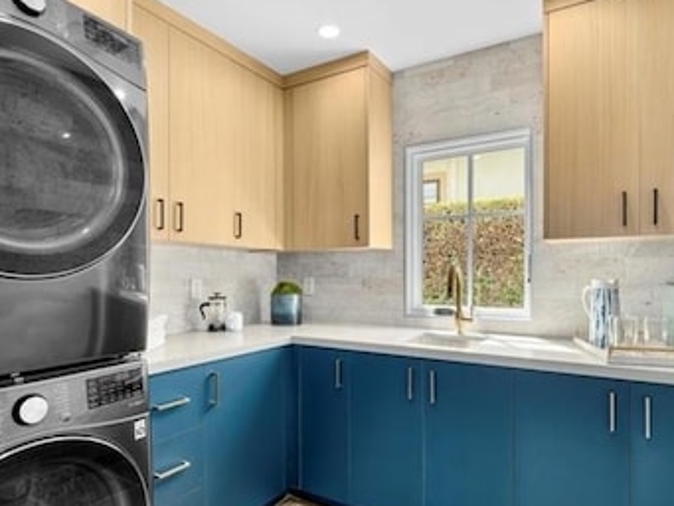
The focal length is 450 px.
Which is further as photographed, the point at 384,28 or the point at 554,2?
the point at 384,28

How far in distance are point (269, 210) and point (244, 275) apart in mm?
508

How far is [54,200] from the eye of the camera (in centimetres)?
109

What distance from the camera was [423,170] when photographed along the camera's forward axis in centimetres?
289

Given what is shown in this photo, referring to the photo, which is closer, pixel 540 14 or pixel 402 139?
pixel 540 14

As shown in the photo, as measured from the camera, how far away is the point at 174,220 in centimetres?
220

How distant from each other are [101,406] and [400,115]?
7.85 ft

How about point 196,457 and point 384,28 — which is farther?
point 384,28

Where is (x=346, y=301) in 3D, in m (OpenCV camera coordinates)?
(0.07, 0.34, 3.02)

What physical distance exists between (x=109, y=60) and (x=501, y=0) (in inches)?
68.6

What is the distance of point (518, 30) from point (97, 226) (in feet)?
7.42

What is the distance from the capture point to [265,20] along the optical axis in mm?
2329

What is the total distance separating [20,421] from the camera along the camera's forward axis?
972mm

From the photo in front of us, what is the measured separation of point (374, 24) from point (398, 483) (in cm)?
225

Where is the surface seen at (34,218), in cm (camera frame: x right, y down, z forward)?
(-69, -7, 105)

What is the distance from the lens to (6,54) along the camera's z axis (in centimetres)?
103

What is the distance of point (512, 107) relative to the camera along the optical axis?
2.53 metres

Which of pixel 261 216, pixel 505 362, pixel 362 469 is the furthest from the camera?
pixel 261 216

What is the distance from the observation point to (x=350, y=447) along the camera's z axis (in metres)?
2.18

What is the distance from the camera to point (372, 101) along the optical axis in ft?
8.92

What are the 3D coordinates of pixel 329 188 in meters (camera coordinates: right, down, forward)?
(-0.04, -0.38, 2.77)

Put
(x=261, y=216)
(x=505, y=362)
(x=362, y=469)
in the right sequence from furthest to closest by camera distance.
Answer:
1. (x=261, y=216)
2. (x=362, y=469)
3. (x=505, y=362)

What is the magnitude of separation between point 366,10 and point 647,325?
1.99 meters
